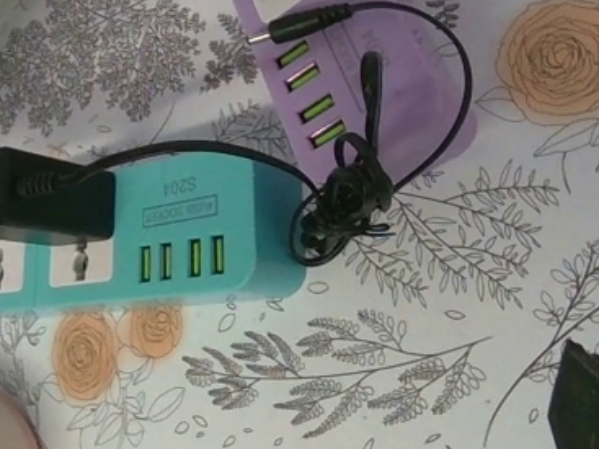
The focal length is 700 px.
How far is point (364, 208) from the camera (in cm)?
18.4
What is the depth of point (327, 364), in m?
0.229
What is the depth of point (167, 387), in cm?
26.4
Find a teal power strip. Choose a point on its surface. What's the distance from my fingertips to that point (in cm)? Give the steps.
Where the fingertips would meet: pixel (245, 401), depth ≈ 9.5 cm
Teal power strip: pixel (206, 203), depth ≈ 23.4 cm
Ahead = object depth - fingertip depth = 23.4 - 9.5 = 13.9 cm
Right of the fingertips ≈ -1.0 cm
Down from the fingertips ≈ -1.7 cm
Straight-line distance = √(ahead² + right² + down²) = √(13.9² + (-1.0)² + (-1.7)²) = 14.0 cm
